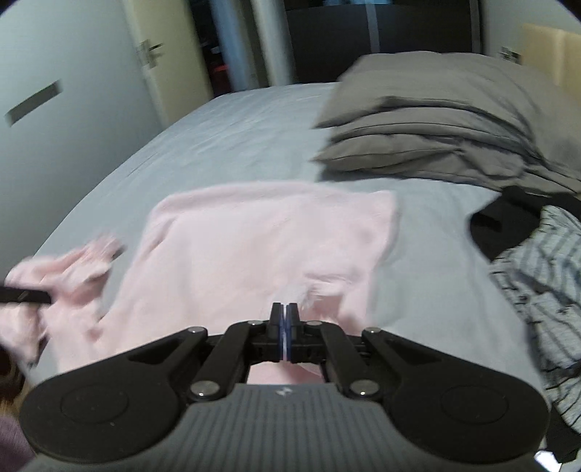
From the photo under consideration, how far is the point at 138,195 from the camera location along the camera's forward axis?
2.341ft

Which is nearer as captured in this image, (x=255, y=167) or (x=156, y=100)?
(x=255, y=167)

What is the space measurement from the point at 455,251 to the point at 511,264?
104 millimetres

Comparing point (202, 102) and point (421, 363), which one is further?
point (202, 102)

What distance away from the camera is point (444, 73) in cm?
52.1

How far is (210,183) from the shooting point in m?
0.673

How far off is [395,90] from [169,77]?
2092 millimetres

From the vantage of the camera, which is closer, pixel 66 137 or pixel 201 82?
pixel 66 137

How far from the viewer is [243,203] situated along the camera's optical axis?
1.820 ft

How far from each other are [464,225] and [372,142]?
260 mm

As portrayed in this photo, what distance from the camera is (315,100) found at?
108.1 centimetres

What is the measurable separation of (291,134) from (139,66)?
5.691ft

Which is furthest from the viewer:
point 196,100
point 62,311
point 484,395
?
point 196,100

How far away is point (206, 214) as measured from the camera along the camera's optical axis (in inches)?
22.14

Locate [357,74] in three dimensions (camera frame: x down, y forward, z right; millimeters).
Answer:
(-475, 645, 196)

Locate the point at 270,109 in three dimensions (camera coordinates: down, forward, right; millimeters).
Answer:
(-576, 1071, -74)

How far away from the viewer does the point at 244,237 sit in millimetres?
475

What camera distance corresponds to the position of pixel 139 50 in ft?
4.833

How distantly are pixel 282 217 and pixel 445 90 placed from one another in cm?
49.9

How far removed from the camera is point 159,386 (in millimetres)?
54

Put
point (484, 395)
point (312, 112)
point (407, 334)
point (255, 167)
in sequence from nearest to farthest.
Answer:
point (484, 395)
point (407, 334)
point (255, 167)
point (312, 112)

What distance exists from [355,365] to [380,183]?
551mm

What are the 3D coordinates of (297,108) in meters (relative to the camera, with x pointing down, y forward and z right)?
(-0.555, 1.022, 0.039)
